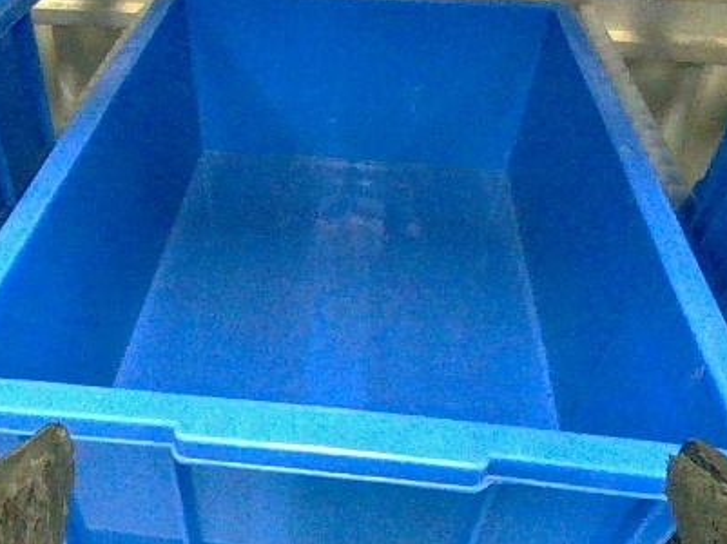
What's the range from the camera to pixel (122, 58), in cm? It's roughly 53.4 centimetres from the lens.
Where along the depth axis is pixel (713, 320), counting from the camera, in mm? 337 millimetres from the camera.
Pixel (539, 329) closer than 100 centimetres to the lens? yep
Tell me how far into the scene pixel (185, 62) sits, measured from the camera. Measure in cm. It's 66.4 centimetres away.
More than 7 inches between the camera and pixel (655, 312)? yep
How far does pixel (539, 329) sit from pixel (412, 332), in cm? It's about 9.8 centimetres.
